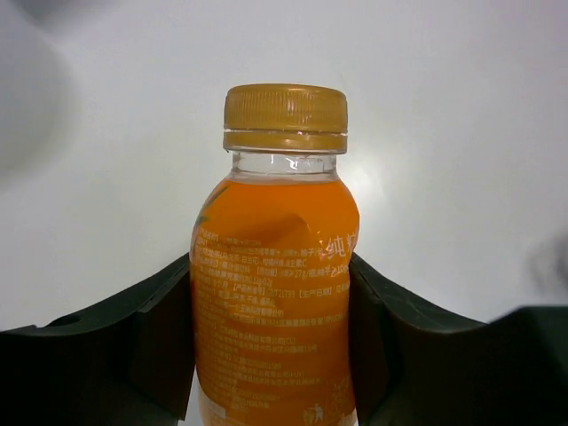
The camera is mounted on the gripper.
the point at (241, 380) distance from lens	103 mm.
range to the point at (311, 255)	97 mm.
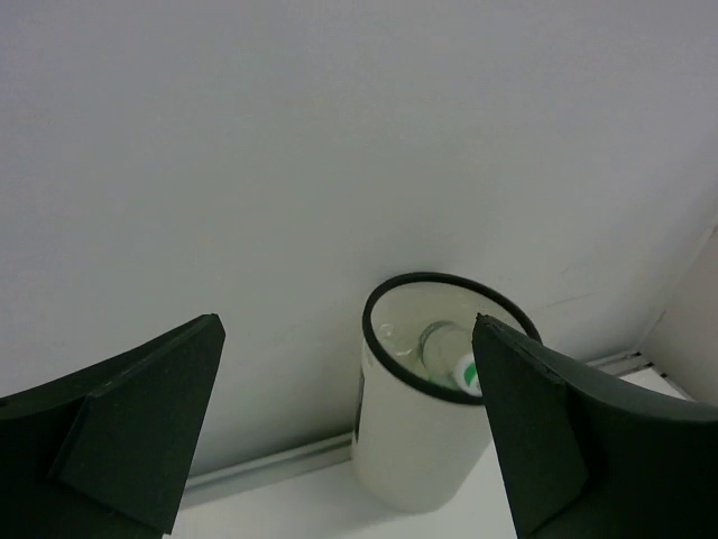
the point at (228, 371) distance from lens	506 mm.
range to the point at (113, 419)	87 mm.
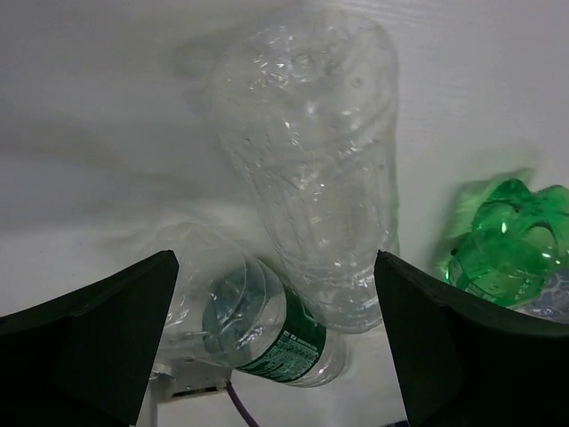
the point at (409, 293) distance from lens	105 mm.
range to the point at (527, 268)	215 mm.
